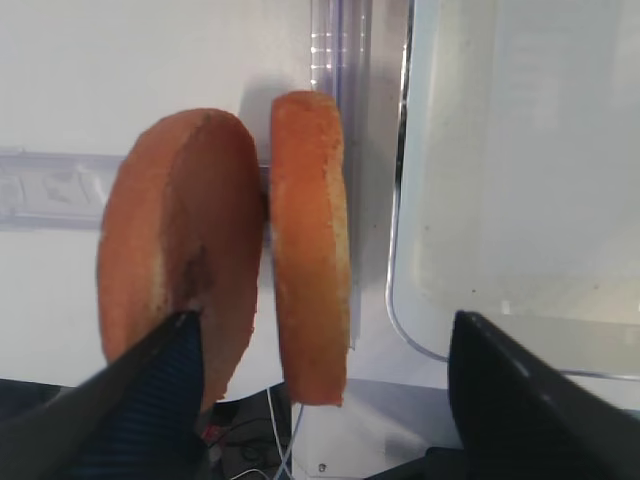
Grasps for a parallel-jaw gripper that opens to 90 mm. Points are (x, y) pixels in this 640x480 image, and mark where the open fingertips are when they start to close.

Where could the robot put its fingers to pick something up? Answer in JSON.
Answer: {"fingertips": [[257, 248], [401, 241]]}

